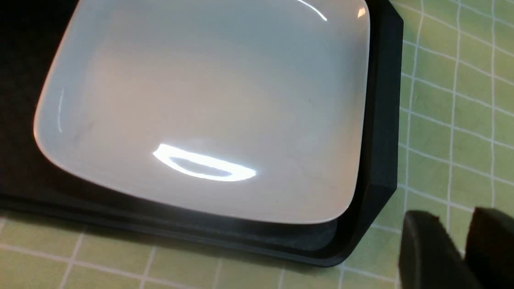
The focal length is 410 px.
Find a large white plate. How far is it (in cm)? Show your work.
Location: (200, 110)
Edge pixels: (53, 63), (364, 102)
Apparent span = √((364 - 53)² + (102 - 63)²) = 313 px
Real span ≈ 24.9 cm
Distance from the camera = focal length × real span / apparent span = 410 × 24.9 / 313 = 32.6 cm
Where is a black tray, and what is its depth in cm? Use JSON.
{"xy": [41, 191], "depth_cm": 28.4}
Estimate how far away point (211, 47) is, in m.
0.361
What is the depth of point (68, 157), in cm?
29.4
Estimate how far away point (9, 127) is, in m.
0.291
